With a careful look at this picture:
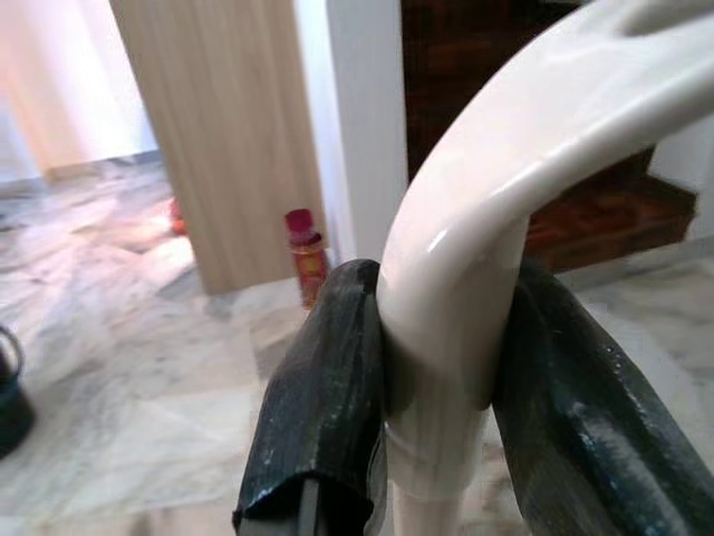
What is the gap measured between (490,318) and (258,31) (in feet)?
4.18

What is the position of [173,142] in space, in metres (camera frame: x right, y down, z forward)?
(-0.506, -0.327, 1.239)

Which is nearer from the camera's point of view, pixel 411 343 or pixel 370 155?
pixel 411 343

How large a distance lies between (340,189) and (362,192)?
3.45 inches

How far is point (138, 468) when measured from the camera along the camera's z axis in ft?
3.21

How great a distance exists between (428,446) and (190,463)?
1.04 meters

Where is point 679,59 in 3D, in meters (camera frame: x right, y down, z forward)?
(0.050, -0.031, 0.069)

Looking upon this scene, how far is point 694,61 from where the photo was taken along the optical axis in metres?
0.07

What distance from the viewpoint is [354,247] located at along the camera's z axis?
1.10 m

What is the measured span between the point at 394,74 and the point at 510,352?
96.3 centimetres

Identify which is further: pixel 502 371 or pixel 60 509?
pixel 60 509

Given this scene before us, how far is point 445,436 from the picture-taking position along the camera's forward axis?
86 mm

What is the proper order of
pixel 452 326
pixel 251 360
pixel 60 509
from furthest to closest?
1. pixel 251 360
2. pixel 60 509
3. pixel 452 326

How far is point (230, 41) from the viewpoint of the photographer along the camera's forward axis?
1.15 metres

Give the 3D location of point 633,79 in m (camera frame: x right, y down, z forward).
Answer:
(0.045, -0.029, 0.073)

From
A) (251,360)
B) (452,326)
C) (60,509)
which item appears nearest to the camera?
(452,326)

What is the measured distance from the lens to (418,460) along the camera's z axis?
0.09 m

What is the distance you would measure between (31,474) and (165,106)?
924mm

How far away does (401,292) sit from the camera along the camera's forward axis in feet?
0.21

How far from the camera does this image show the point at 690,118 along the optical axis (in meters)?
0.07

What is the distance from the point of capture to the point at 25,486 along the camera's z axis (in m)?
0.98

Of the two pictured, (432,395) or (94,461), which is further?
(94,461)

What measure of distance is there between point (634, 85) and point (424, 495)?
0.09 m
